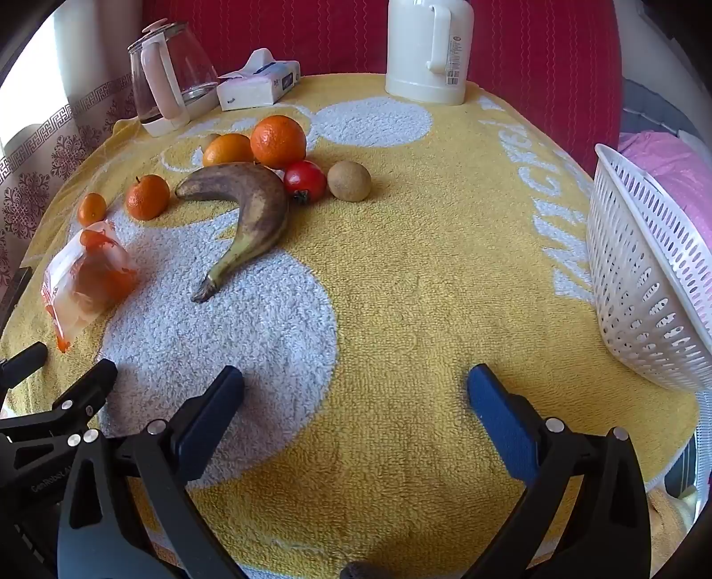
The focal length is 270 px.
The direct distance between the oranges at column 278, row 141 and the tomato at column 305, row 180 works out to 32 mm.
The distance between the lens and the surface at column 478, row 193 is 180 mm.
The 3D distance between the banana at column 254, row 214 and the surface at column 142, row 216 comes to 120 mm.
In this image, the depth of the tomato at column 305, row 180 is roughly 160 mm.
The real-world distance between the surface at column 224, row 351 and the surface at column 538, row 386 is approximately 151 mm.
Measured from the camera, the oranges at column 278, row 141 is 151 mm away.
Seen from the camera, the surface at column 142, row 216 lies further off than the banana at column 254, row 214 by about 26 mm.
